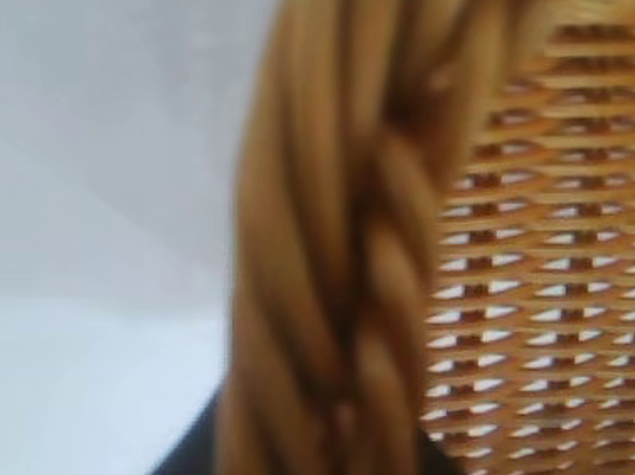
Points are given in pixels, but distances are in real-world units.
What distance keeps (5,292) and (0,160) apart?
33 mm

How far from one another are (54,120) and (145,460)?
0.327ft

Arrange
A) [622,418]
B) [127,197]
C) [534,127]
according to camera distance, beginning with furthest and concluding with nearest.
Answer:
[127,197]
[622,418]
[534,127]

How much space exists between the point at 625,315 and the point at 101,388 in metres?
0.135

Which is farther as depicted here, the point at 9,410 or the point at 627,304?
the point at 9,410

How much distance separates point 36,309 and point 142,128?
0.053 meters

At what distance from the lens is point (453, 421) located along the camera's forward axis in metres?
0.180

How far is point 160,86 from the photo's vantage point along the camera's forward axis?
8.46 inches

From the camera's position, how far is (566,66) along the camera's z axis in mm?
160

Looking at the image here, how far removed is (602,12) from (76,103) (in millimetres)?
121

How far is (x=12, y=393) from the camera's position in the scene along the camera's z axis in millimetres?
225

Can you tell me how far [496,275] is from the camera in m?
0.171

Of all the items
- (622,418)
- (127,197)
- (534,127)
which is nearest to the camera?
(534,127)

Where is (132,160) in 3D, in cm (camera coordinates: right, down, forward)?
(-4.6, -1.9, 21.8)

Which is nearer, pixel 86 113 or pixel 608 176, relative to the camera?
pixel 608 176

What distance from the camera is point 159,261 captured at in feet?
0.752

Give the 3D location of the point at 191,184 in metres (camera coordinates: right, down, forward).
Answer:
(-0.033, -0.014, 0.226)

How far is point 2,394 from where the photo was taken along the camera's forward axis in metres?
0.225

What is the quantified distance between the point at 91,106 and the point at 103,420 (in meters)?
0.086

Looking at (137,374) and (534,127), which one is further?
(137,374)

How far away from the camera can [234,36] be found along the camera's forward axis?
21.8 centimetres

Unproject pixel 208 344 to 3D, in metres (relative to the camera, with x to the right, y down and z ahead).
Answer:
(-0.030, 0.030, 0.242)

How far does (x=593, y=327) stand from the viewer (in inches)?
7.10
